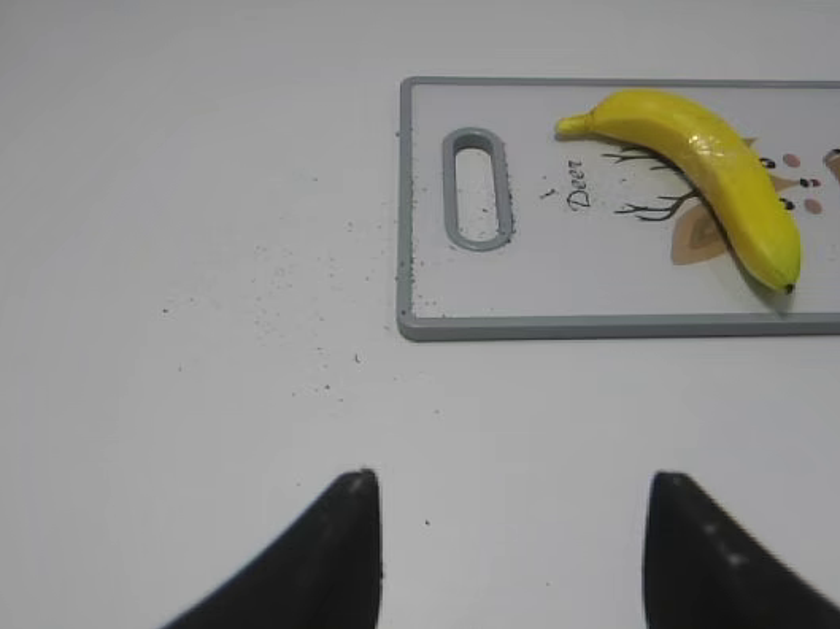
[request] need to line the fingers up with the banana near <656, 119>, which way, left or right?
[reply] The answer is right.
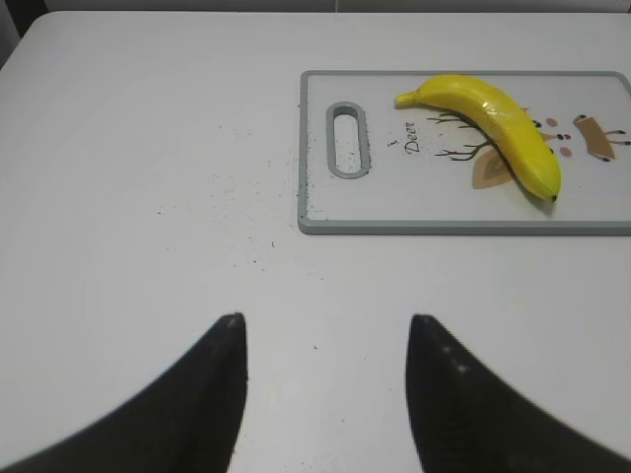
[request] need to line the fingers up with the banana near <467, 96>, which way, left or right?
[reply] The answer is right.
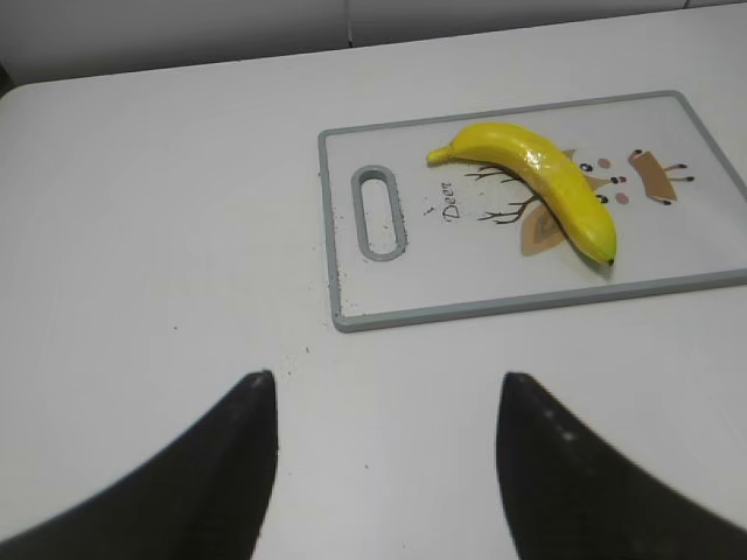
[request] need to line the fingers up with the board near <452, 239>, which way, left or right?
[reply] The answer is right.
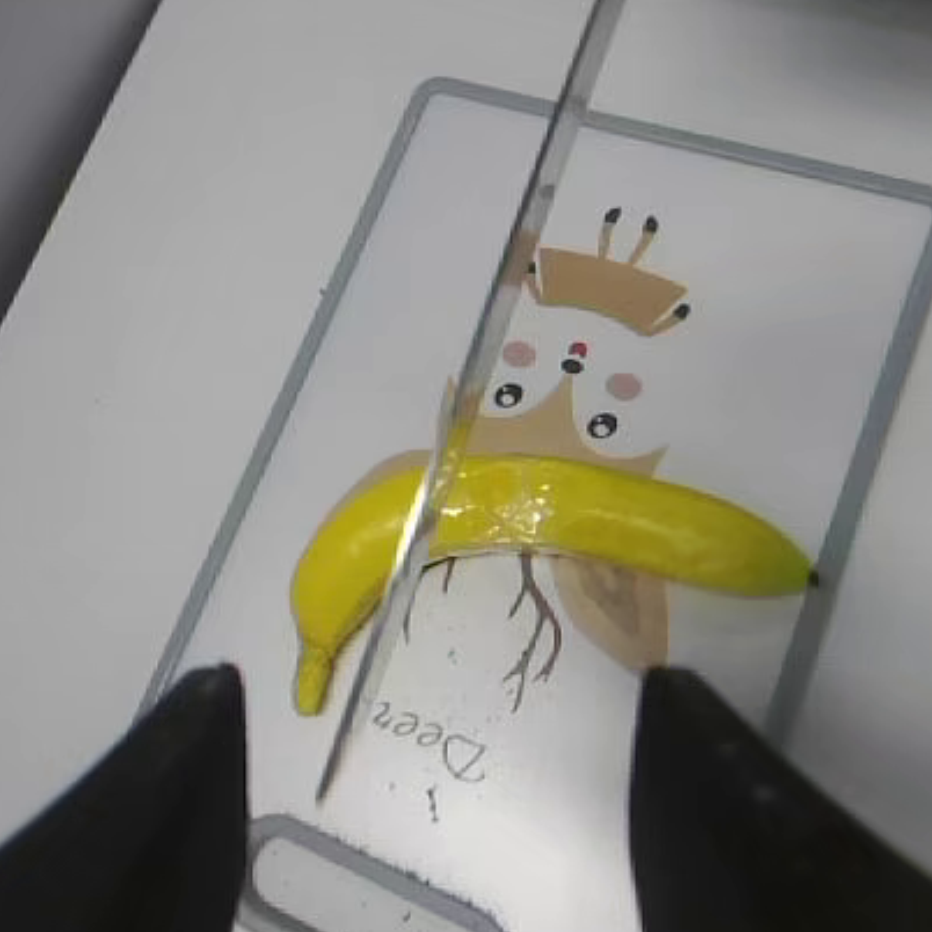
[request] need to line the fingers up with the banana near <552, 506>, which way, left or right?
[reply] The answer is right.
